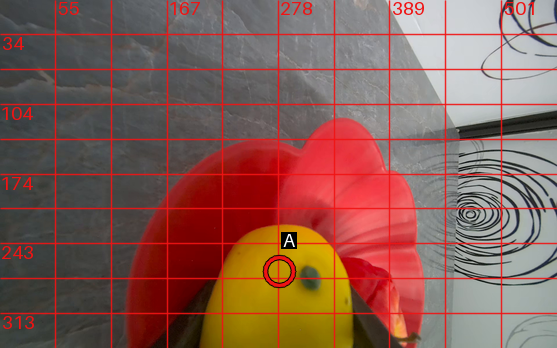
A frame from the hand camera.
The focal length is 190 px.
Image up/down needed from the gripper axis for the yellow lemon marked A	up
